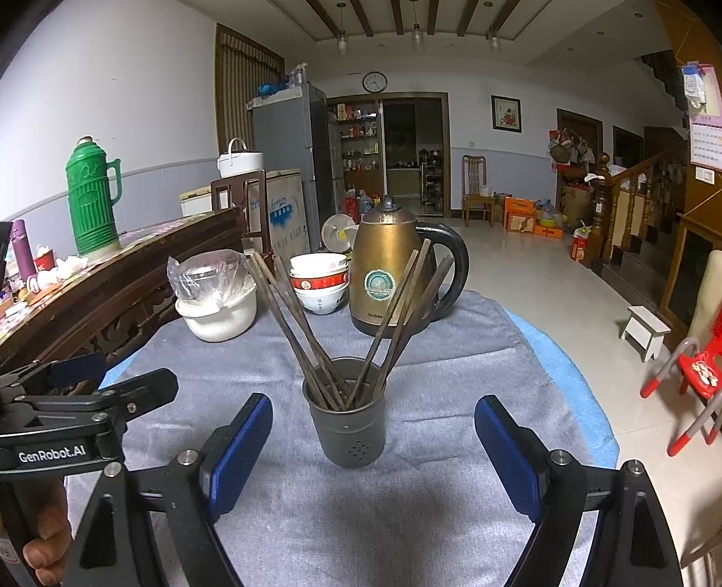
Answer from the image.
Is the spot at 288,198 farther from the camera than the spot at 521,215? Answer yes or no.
no
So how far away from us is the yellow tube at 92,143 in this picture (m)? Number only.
not in view
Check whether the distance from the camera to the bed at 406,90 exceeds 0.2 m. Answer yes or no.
not found
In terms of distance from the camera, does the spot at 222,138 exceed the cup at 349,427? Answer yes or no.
yes
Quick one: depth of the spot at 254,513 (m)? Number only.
0.23
